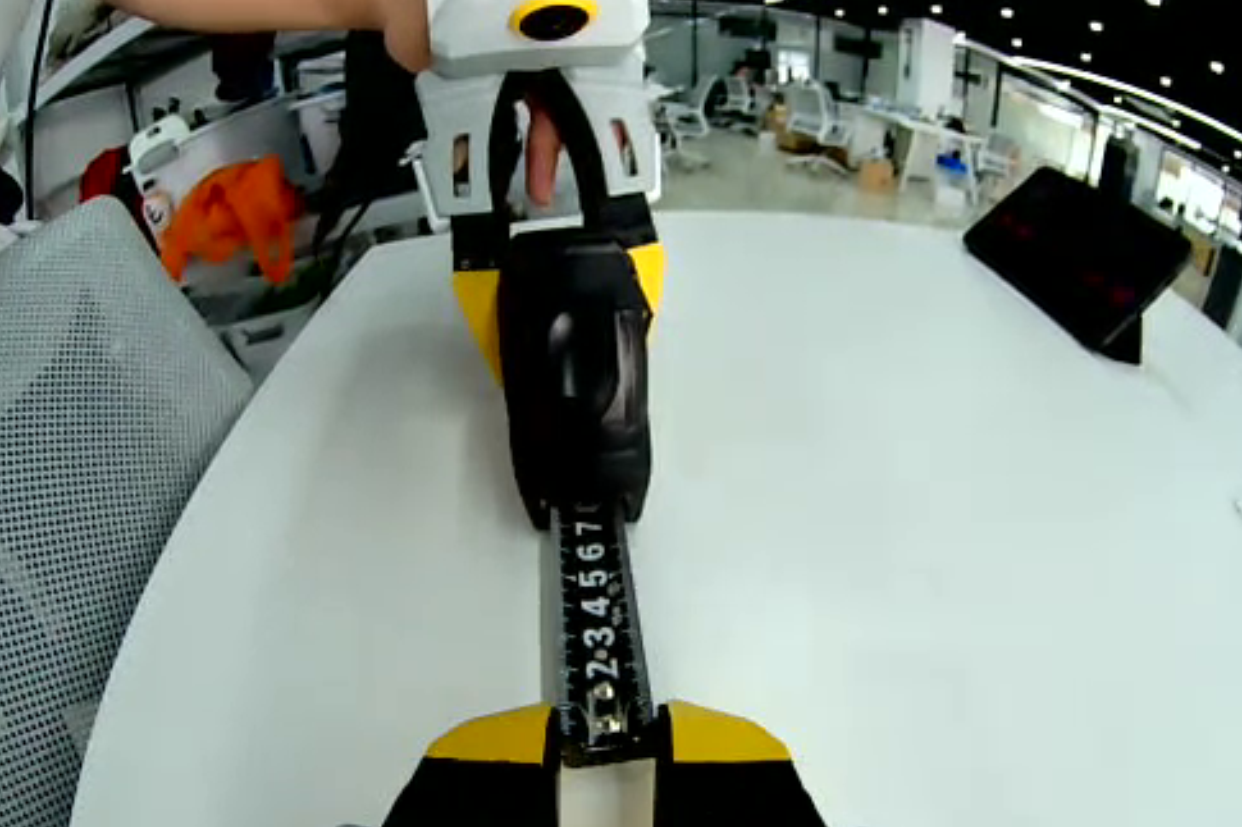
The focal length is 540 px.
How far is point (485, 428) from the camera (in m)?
0.234
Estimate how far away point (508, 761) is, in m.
0.078
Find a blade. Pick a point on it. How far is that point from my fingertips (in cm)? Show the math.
Where the fingertips would meet: at (627, 680), depth ~ 12.5 cm
Blade: at (605, 707), depth ~ 11.2 cm
Forward = object depth - fingertip depth = 11.2 - 12.5 = -1.3 cm
Right of the fingertips ~ -0.5 cm
Down from the fingertips ~ 0.1 cm
Distance = sqrt(forward**2 + right**2 + down**2) = sqrt((-1.3)**2 + (-0.5)**2 + 0.1**2) = 1.4 cm
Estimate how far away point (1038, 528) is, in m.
0.166
